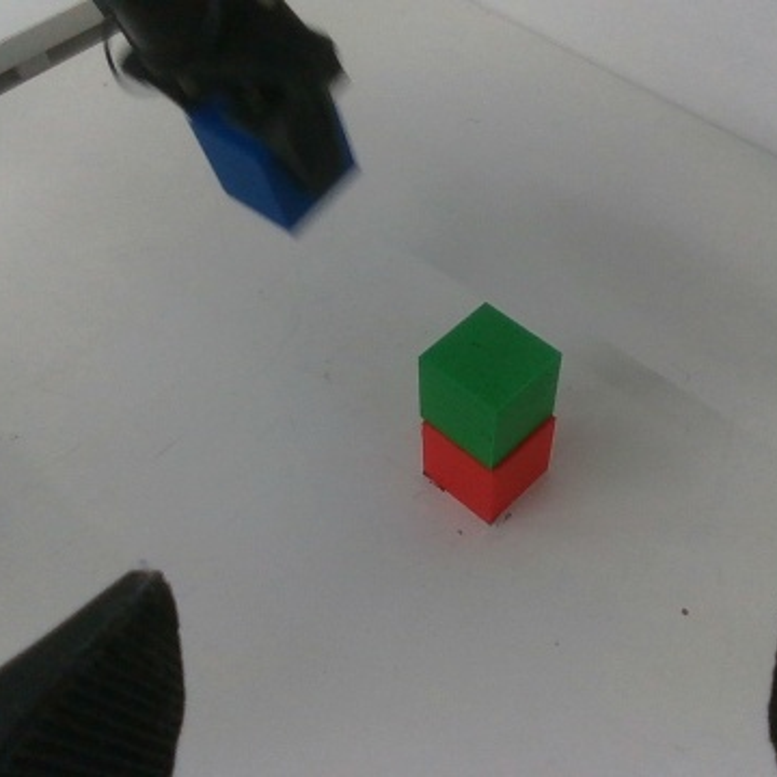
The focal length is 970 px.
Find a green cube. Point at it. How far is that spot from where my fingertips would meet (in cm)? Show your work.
Where the fingertips would meet: pixel (480, 646), depth ≈ 11.9 cm
Green cube: pixel (491, 367), depth ≈ 45.9 cm
Forward = object depth - fingertip depth = 45.9 - 11.9 = 34.0 cm
Right of the fingertips ≈ 2.4 cm
Down from the fingertips ≈ -4.0 cm
Total distance = √(forward² + right² + down²) = √(34.0² + 2.4² + (-4.0)²) = 34.3 cm
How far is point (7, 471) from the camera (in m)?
0.551
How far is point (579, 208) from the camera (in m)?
0.666
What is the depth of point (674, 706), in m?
0.468
